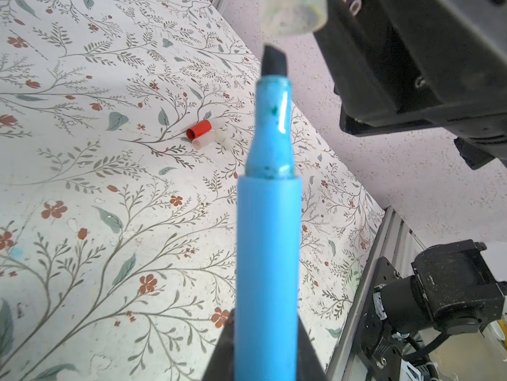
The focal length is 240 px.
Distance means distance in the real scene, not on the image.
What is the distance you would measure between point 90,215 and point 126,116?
0.432 ft

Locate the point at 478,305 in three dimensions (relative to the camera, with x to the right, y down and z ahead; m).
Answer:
(0.245, 0.116, 0.260)

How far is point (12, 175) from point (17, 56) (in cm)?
14.5

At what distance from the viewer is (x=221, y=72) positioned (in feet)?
1.625

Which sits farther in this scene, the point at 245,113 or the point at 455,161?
the point at 455,161

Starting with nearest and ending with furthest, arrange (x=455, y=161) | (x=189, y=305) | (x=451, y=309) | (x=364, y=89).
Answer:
(x=364, y=89), (x=189, y=305), (x=451, y=309), (x=455, y=161)

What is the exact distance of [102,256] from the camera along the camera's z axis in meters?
0.216

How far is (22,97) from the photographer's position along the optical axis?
0.249 metres

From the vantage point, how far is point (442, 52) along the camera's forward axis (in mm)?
64

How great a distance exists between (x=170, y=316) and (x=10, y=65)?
0.287 m

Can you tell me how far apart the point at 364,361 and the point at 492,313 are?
0.150 metres

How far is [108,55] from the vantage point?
34.4 centimetres

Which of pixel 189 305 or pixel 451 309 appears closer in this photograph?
pixel 189 305

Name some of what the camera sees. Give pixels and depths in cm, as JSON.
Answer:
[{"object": "blue pen", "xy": [267, 252], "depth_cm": 5.4}, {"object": "red cap", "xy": [199, 131], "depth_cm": 34.6}]

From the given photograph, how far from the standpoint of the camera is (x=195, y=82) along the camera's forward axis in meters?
0.423

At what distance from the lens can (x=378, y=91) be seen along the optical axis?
0.087 m

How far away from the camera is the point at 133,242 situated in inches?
9.26

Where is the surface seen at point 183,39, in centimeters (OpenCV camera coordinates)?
(-13.8, -27.8, 48.2)
